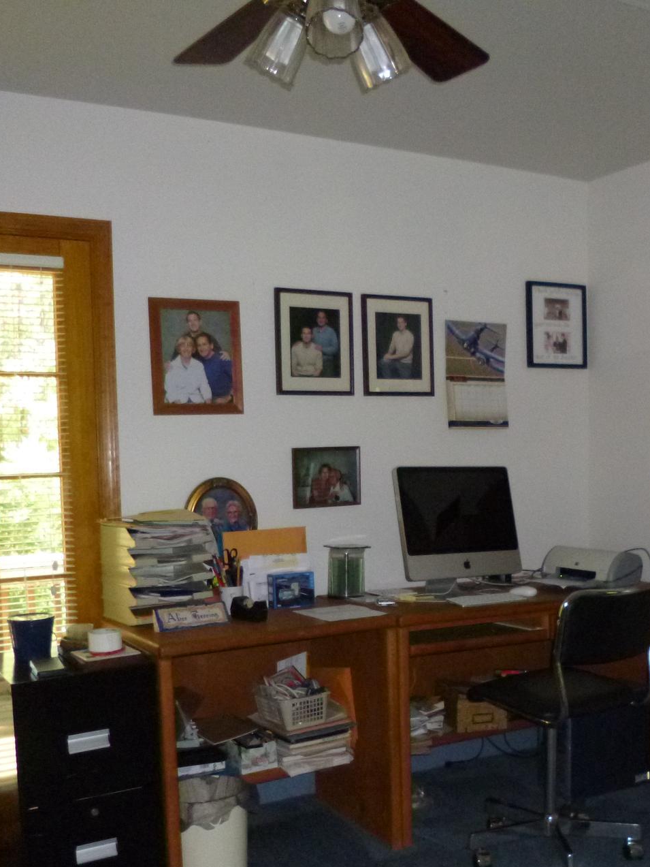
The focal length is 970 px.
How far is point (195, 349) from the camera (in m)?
3.24
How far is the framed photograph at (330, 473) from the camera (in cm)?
359.2
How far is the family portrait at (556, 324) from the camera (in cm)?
411.0
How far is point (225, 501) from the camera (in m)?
3.37
